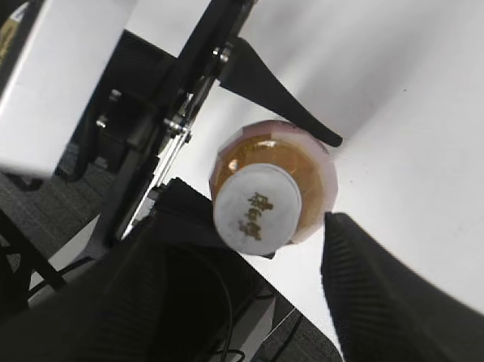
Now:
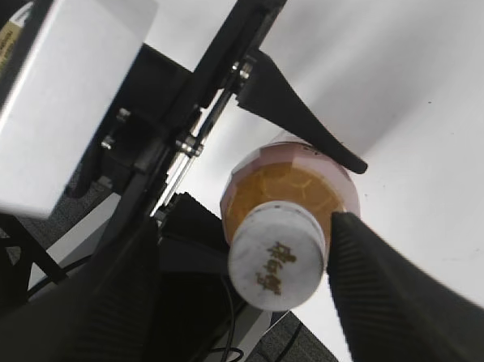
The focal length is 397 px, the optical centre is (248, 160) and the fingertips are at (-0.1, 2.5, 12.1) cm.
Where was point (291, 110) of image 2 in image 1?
[268, 88]
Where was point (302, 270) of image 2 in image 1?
[279, 215]
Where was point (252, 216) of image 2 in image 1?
[234, 174]
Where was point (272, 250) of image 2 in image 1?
[252, 200]
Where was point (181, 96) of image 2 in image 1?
[167, 80]
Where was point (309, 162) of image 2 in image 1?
[287, 134]
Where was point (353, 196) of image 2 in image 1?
[328, 165]
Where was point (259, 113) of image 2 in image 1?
[239, 92]
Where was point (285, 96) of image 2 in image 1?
[263, 76]
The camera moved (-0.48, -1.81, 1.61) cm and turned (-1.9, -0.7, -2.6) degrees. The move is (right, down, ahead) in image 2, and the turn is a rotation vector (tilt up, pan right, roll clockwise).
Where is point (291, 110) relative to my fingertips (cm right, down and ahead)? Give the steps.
Same point in image 1: (268, 88)
Lens distortion: small
Corrected for the turn = (268, 88) rotated by (1.9, 0.7, 2.6) degrees = (277, 75)
Disparity in y = 75 - 110 = -35 px
Pixels from centre = 75 - 160 = -85 px
Depth = (focal length × move down - pixels from centre × move ahead) / disparity = (397 × (-1.81) - (-85) × 1.61) / (-35) = (-718.57 - (-136.85)) / (-35) = -581.72 / (-35) = 16.6 cm
Right of the camera = (x - centre x) × depth / focal length = (291 - 248) × 16.6 / 397 = 1.8 cm
Down from the camera = (y - centre y) × depth / focal length = (110 - 160) × 16.6 / 397 = -2.1 cm
From the fingertips = (right, down, depth) - fingertips = (1.8, -2.1, 16.6) - (-0.1, 2.5, 12.1) = (1.9, -4.6, 4.5) cm
Would closing now pinch that exact spot? no
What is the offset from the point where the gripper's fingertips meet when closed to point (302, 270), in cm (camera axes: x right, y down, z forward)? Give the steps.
Same point in image 1: (279, 215)
Lens distortion: small
Corrected for the turn = (279, 215) rotated by (1.9, 0.7, 2.6) degrees = (282, 203)
Disparity in y = 203 - 270 = -67 px
Pixels from centre = 203 - 160 = 43 px
Depth = (focal length × move down - pixels from centre × move ahead) / disparity = (397 × (-1.81) - 43 × 1.61) / (-67) = (-718.57 - 69.23) / (-67) = -787.8 / (-67) = 11.8 cm
Right of the camera = (x - centre x) × depth / focal length = (302 - 248) × 11.8 / 397 = 1.6 cm
Down from the camera = (y - centre y) × depth / focal length = (270 - 160) × 11.8 / 397 = 3.3 cm
From the fingertips = (right, down, depth) - fingertips = (1.6, 3.3, 11.8) - (-0.1, 2.5, 12.1) = (1.7, 0.8, -0.3) cm
Would closing now pinch that exact spot? yes
